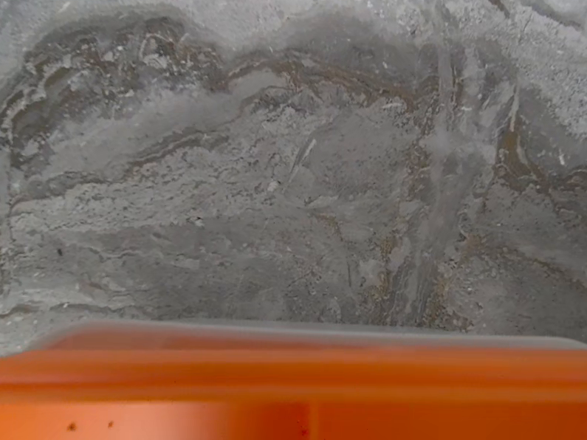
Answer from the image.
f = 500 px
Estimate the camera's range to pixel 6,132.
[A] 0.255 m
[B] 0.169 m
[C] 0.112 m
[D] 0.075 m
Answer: A
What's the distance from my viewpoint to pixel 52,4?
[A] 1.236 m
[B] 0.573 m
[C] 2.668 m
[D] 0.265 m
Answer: D
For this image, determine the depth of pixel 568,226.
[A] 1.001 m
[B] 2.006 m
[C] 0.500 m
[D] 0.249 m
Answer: D
